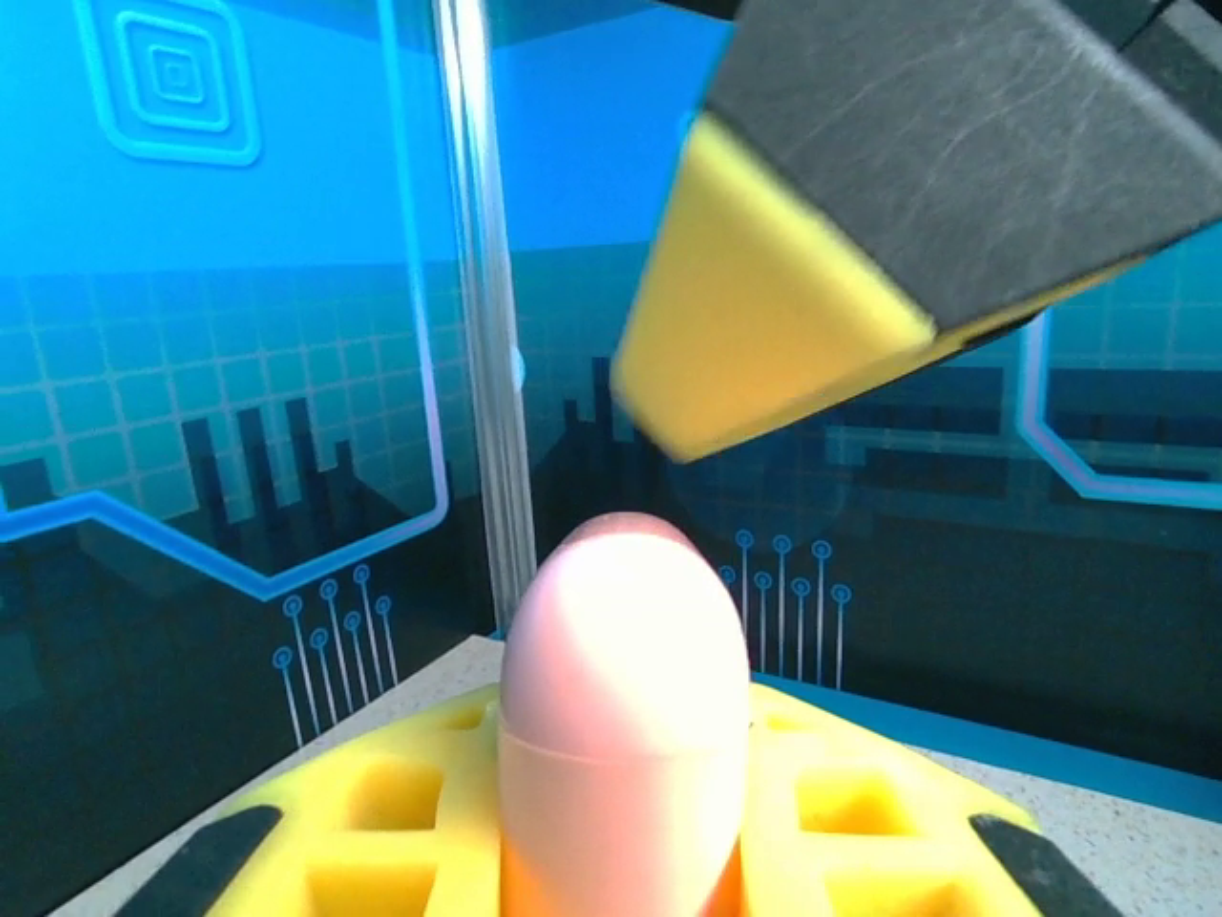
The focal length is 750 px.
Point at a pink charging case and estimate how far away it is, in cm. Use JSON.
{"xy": [621, 705], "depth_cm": 5.4}
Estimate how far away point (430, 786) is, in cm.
7.0
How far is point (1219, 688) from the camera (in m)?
0.529
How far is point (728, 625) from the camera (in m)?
0.062
